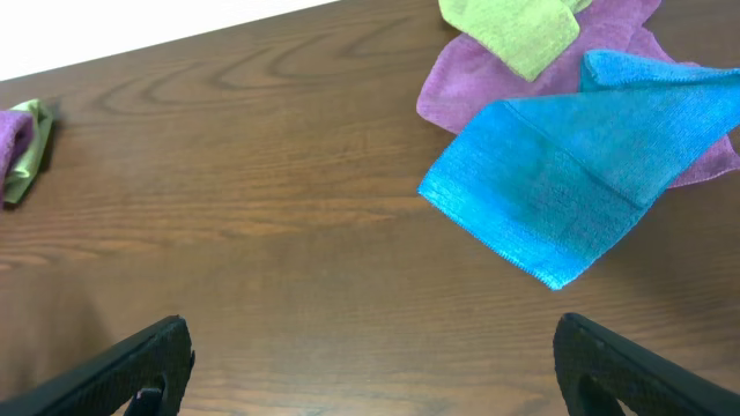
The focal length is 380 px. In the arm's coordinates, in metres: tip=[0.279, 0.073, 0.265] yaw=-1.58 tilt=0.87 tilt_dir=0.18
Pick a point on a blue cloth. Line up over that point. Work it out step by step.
Blue cloth: pixel (565, 173)
Spot straight below the gripper: (435, 364)
Error right in the image ≈ 0.135 m
Error up in the image ≈ 0.167 m
Image right, in the arm's axes = (cos(yaw), sin(yaw)) = (cos(-1.58), sin(-1.58)) = (-0.009, -1.000)
Image up, in the arm's axes = (-sin(yaw), cos(yaw)) = (1.000, -0.009)
Move = error right × image right + error up × image up = 0.135 × (-0.009, -1.000) + 0.167 × (1.000, -0.009) = (0.166, -0.137) m
Goal = tip + move = (0.279, 0.073) + (0.166, -0.137) = (0.445, -0.064) m
Distance to move = √(0.166² + (-0.137)²) = 0.215 m
Lined up before the move (within 0.02 m)? 0.215 ≥ 0.02, so no
